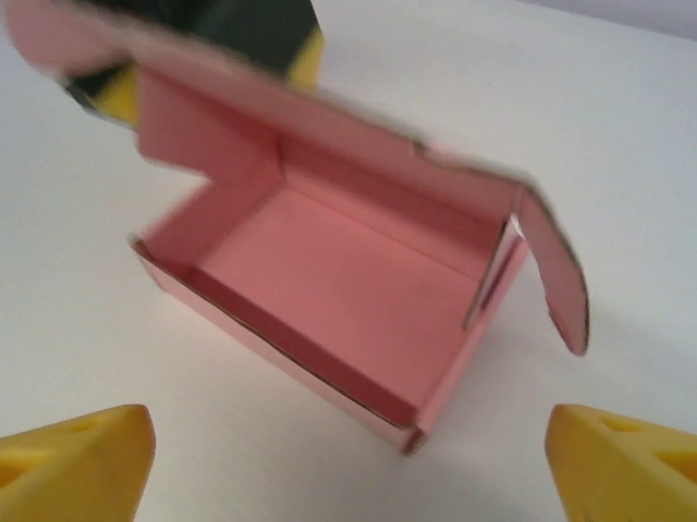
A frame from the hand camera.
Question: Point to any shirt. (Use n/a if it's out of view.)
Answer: n/a

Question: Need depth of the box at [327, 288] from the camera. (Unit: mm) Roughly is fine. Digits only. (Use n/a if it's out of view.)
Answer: 227

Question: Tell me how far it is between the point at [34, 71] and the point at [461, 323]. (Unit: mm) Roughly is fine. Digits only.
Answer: 424

